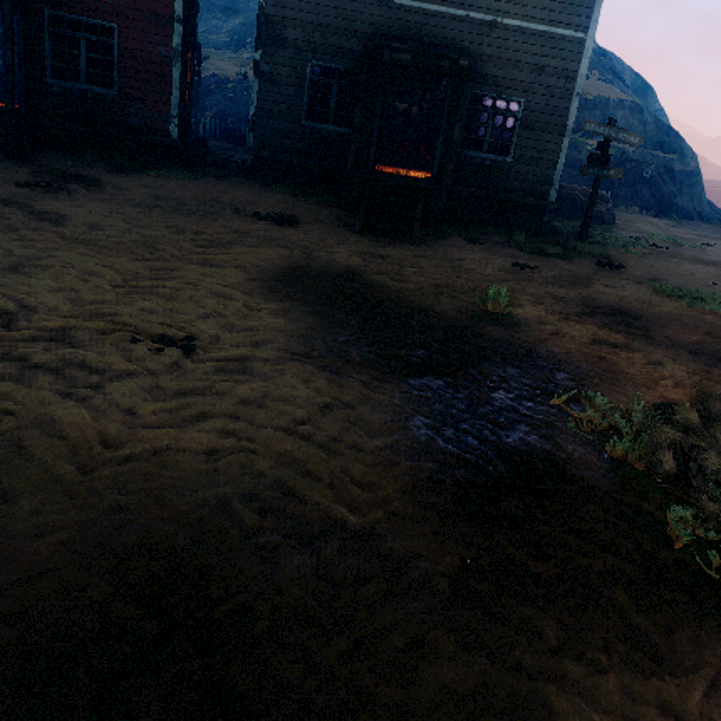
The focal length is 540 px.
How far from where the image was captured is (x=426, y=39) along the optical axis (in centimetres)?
1215

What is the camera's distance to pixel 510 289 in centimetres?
809

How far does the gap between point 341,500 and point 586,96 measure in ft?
124

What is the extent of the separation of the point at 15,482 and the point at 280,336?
2.50 m

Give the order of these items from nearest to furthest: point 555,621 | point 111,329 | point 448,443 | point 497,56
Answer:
1. point 555,621
2. point 448,443
3. point 111,329
4. point 497,56

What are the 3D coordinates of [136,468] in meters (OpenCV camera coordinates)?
(-1.15, 0.55, 3.04)

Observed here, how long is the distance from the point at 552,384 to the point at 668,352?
2.54m

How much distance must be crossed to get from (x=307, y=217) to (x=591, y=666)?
995 cm

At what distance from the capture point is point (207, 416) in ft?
11.8

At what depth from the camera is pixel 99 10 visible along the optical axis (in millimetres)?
12002

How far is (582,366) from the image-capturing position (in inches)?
213

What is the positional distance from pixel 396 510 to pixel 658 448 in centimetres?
180

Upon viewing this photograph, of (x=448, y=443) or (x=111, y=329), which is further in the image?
(x=111, y=329)

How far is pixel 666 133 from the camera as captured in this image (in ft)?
108

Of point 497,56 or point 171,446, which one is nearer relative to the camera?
point 171,446

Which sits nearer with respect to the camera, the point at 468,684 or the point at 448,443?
the point at 468,684

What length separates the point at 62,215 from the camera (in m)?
8.19

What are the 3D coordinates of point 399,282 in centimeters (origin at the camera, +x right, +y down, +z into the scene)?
(58, -112, 751)

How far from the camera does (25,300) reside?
4929 mm

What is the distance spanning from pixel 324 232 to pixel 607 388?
21.5 ft

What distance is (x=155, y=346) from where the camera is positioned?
440 centimetres

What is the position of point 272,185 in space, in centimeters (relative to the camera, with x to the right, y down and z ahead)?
(-200, -410, 1236)

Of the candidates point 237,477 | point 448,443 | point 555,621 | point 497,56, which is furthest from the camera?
point 497,56
